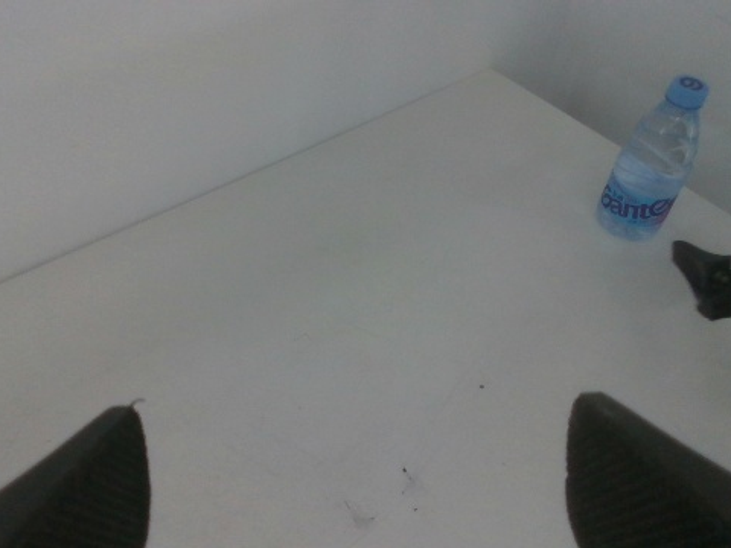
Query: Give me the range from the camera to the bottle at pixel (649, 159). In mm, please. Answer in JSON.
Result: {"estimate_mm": 630}
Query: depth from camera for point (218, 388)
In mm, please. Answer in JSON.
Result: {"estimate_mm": 573}
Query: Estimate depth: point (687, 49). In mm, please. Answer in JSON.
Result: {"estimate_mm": 835}
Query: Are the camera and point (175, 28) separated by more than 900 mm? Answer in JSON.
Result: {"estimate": false}
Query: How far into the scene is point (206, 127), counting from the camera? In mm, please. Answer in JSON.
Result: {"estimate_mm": 680}
